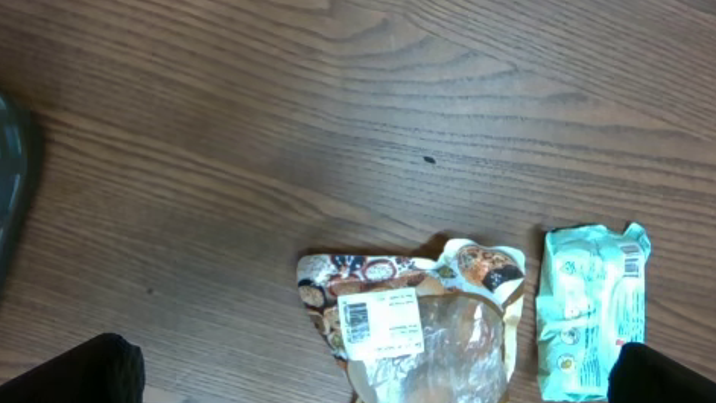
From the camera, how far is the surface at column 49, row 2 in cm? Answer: 30
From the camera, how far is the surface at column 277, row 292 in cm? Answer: 34
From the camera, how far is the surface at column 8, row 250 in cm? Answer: 32
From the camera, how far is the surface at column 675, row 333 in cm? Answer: 36
